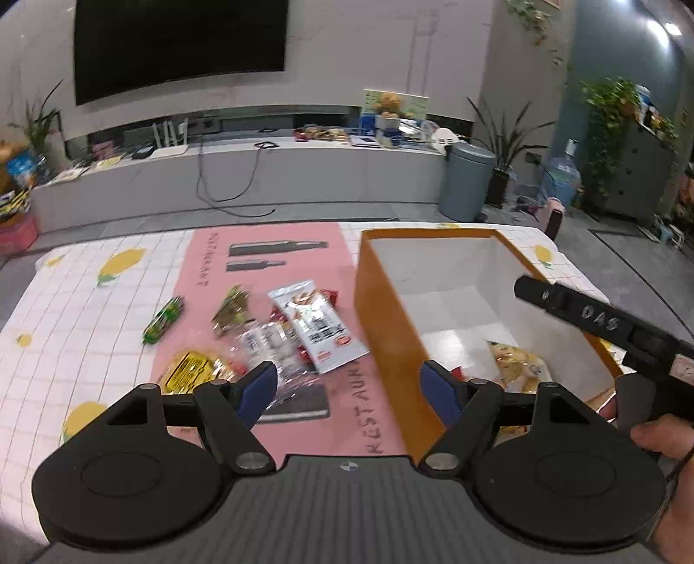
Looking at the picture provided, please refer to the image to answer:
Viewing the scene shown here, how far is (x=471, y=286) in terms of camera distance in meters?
0.50

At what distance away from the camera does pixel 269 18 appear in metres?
1.09

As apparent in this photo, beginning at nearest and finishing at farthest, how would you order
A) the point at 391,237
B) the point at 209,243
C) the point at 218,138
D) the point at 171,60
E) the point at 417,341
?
the point at 417,341
the point at 391,237
the point at 209,243
the point at 171,60
the point at 218,138

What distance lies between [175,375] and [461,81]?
201.9 centimetres

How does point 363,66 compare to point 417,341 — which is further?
point 363,66

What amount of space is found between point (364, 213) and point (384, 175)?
23.5cm

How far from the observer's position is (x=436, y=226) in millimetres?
671

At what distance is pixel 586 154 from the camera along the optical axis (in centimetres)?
194.9

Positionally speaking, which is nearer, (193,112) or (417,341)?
(417,341)

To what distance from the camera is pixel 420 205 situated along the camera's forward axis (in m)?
1.74

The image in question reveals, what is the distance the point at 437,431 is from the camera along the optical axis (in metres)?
0.23

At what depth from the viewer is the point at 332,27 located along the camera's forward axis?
124.7 cm

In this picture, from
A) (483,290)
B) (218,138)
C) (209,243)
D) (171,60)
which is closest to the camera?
(483,290)

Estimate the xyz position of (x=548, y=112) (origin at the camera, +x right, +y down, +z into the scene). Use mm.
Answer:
(1397, -1261, 1711)

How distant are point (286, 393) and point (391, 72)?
5.780 feet

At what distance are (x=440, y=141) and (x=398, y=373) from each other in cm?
162.0

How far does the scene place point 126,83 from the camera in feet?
3.57

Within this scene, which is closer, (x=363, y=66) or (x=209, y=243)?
(x=209, y=243)

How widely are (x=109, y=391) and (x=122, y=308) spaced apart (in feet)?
0.49

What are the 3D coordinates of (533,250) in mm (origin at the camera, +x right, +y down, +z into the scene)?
(410, -90, 637)

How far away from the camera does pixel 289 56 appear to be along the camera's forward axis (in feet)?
4.31

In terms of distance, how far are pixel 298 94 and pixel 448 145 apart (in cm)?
83.1

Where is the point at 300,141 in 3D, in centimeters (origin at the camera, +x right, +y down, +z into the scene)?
(-25.0, -76.3, 151.7)
